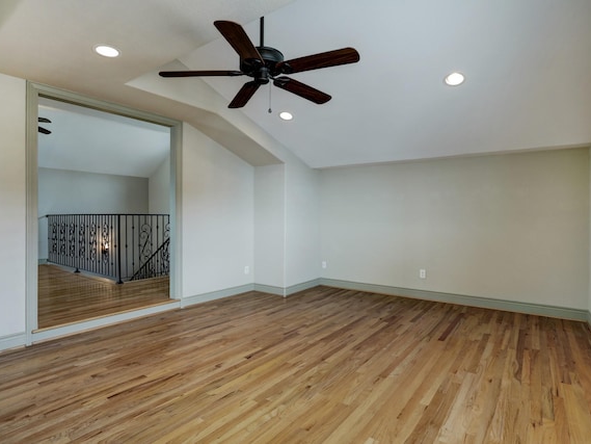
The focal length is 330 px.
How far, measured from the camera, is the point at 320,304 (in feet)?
16.0

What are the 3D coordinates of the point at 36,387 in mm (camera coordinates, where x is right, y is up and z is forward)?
(-1932, -1233, 2418)

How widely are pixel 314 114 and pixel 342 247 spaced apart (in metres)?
2.60

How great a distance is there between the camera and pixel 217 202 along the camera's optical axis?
5.08m

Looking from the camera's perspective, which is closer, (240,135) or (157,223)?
(240,135)

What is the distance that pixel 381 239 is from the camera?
18.2 ft

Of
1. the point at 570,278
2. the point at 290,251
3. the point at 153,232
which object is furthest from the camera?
the point at 153,232

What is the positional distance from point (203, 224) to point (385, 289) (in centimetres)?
315

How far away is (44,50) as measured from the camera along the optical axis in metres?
2.54

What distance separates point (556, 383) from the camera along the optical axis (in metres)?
2.59

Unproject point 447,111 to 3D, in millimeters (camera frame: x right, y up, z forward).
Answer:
(1689, 1228, 3713)

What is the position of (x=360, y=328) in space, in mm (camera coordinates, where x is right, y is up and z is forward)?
(755, -1229, 3835)

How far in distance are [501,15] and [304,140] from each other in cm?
287

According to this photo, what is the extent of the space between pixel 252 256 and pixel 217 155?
5.90 ft

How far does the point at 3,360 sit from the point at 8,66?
8.42 feet

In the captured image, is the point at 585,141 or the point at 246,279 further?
the point at 246,279

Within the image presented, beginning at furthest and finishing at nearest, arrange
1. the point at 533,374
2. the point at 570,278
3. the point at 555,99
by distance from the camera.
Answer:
the point at 570,278 → the point at 555,99 → the point at 533,374

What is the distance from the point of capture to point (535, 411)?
2.22 metres

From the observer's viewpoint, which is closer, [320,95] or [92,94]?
[320,95]

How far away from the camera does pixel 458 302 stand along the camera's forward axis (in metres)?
4.90

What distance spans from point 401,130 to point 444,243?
1895mm

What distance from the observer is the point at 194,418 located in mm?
2078

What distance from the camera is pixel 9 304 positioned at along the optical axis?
120 inches
